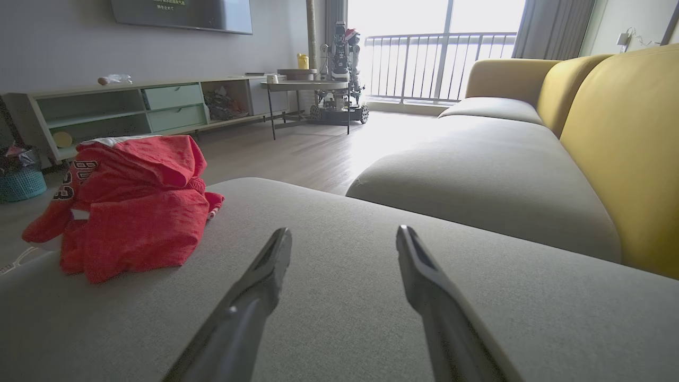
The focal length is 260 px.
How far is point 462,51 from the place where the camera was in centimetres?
322.2

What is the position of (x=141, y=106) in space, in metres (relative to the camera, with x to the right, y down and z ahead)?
(-1.354, -0.724, 1.749)

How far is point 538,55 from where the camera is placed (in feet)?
8.994

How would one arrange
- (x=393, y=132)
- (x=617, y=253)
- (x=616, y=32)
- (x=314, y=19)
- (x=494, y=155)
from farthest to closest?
(x=314, y=19) → (x=393, y=132) → (x=616, y=32) → (x=494, y=155) → (x=617, y=253)

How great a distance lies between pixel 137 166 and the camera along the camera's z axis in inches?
12.14

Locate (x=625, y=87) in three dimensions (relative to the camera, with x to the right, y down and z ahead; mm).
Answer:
(766, -334, 653)

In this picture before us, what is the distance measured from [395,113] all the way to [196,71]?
2505 millimetres

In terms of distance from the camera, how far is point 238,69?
2.664 meters

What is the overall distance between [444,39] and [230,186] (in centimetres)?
379.9

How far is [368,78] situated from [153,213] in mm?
4200

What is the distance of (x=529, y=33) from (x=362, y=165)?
8.629 ft

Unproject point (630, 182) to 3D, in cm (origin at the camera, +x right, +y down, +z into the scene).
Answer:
(59.9, -6.1, 50.9)

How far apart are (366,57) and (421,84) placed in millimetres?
919

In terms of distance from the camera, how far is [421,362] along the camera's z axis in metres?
0.198

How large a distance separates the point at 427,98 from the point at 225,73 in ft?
8.564

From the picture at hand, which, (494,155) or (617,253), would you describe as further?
(494,155)

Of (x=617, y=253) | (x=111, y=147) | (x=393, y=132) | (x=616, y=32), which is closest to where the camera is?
(x=111, y=147)

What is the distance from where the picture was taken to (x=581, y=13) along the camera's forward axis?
2417 mm

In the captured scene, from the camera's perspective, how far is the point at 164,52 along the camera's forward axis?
203.9cm

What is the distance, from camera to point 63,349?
0.731 feet

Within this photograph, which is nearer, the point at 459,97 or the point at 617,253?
the point at 617,253

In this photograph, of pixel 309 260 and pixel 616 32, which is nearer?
pixel 309 260

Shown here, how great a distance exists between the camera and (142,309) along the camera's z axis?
0.832ft
